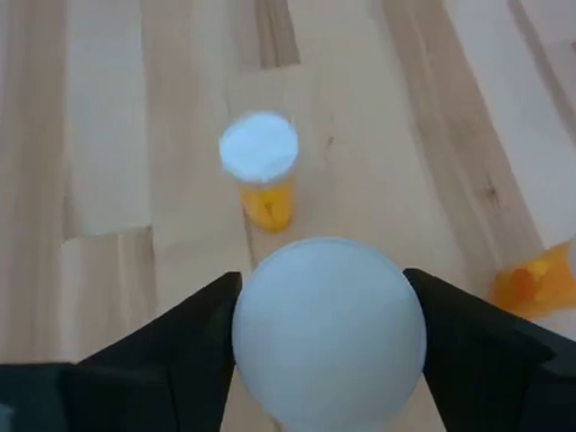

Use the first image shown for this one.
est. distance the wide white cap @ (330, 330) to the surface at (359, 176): 116 mm
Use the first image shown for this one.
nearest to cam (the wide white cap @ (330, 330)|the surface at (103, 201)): The wide white cap @ (330, 330)
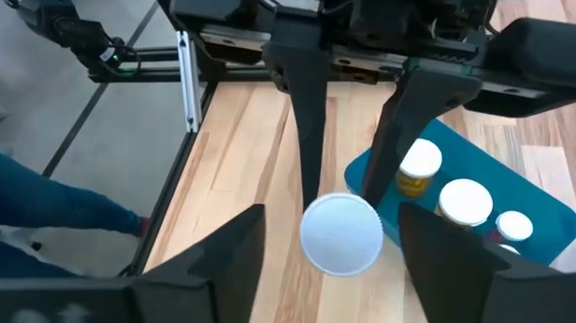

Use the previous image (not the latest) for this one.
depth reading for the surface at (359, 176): 190 mm
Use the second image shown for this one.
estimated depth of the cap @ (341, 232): 92 mm
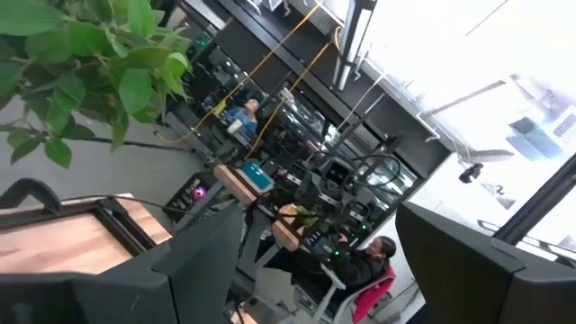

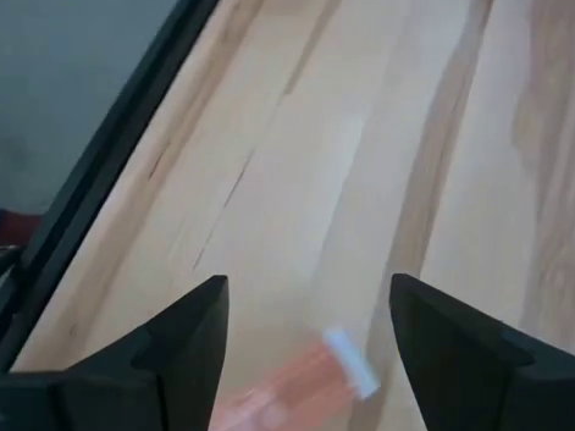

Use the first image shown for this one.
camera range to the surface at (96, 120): 206 mm
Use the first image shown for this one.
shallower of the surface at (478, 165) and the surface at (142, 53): The surface at (478, 165)
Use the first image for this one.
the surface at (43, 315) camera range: 171 mm
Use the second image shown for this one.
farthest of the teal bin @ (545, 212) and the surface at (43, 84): The surface at (43, 84)
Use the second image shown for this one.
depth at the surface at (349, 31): 132 mm
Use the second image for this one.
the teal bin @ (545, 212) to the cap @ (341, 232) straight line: 297 mm
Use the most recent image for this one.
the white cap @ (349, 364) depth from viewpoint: 158 mm
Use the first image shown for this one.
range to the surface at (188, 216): 186 mm
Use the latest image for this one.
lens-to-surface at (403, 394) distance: 155 mm
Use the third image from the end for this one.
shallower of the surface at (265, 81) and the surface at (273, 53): The surface at (273, 53)
